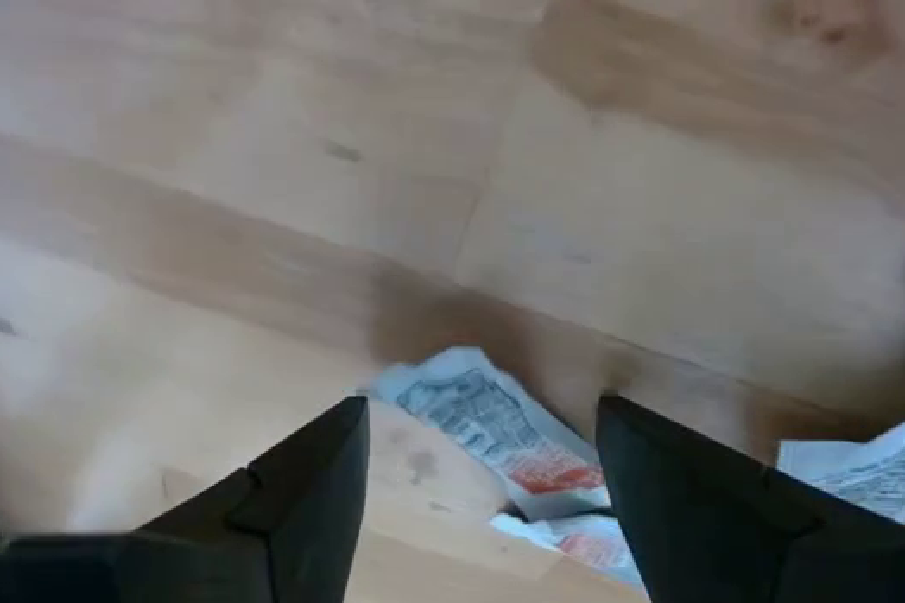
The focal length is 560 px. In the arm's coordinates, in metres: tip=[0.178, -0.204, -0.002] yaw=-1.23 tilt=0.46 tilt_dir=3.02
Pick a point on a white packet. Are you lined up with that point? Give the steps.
White packet: pixel (480, 424)
Spot straight below the gripper: (483, 403)
Offset right in the picture ≈ 0.000 m
Offset up in the picture ≈ -0.006 m
Picture right, in the arm's axes = (cos(yaw), sin(yaw)) = (cos(-1.23), sin(-1.23)) = (0.334, -0.942)
Picture up, in the arm's axes = (-sin(yaw), cos(yaw)) = (0.942, 0.334)
Move = offset right · picture right + offset up · picture up = 0.000 · (0.334, -0.942) + (-0.006) · (0.942, 0.334) = (-0.006, -0.002) m
Goal = tip + move = (0.178, -0.204) + (-0.006, -0.002) = (0.172, -0.206) m
Length of the move = √((-0.006)² + (-0.002)²) = 0.006 m
Lined up (within 0.02 m)? 0.006 < 0.02, so yes
